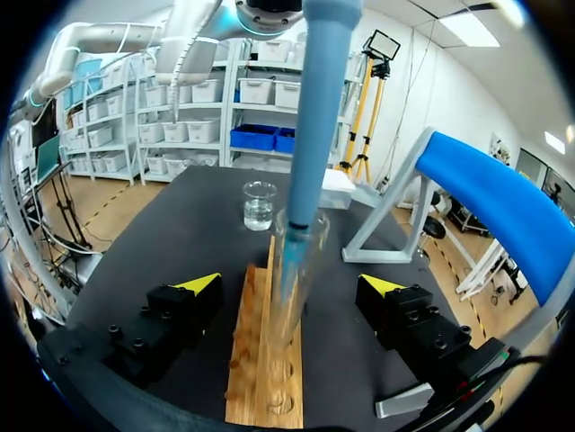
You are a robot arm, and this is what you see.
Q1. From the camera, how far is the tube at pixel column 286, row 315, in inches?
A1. 3.8 in

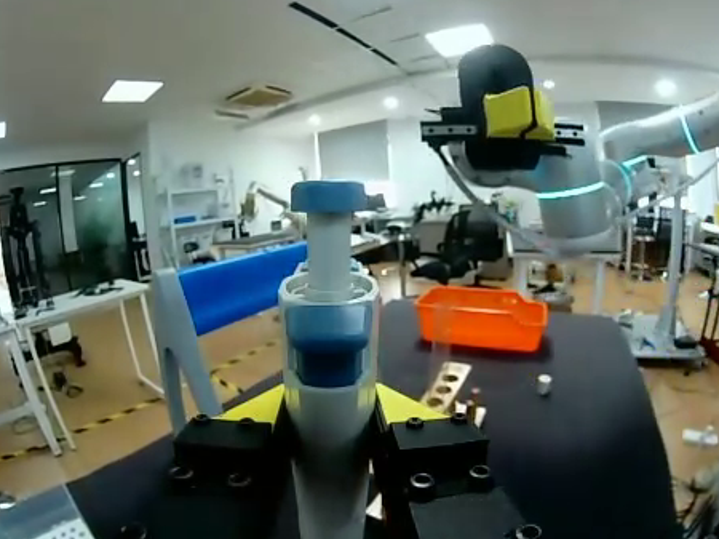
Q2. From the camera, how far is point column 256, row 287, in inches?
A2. 14.7 in

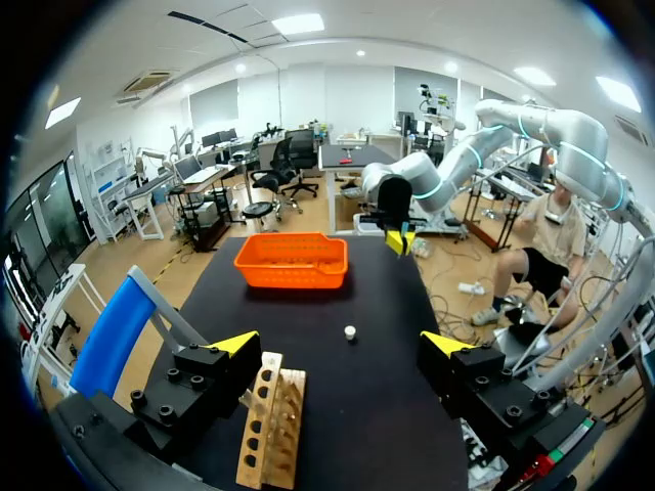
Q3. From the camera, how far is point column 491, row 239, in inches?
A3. 78.1 in

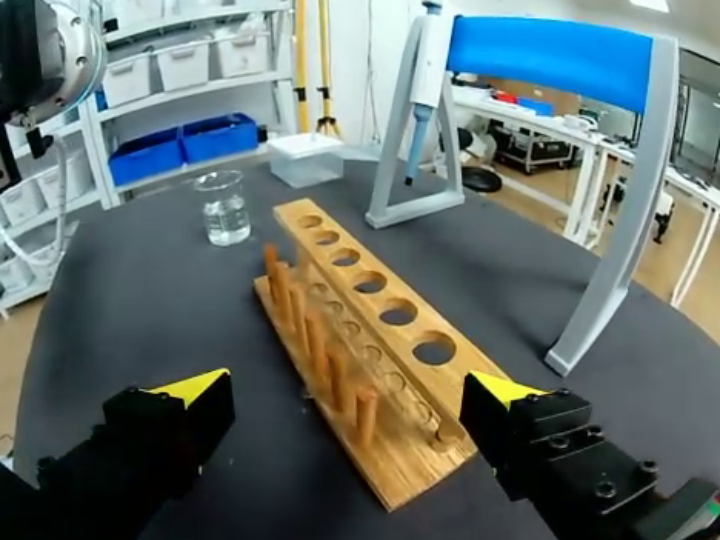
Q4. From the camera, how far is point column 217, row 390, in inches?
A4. 3.9 in

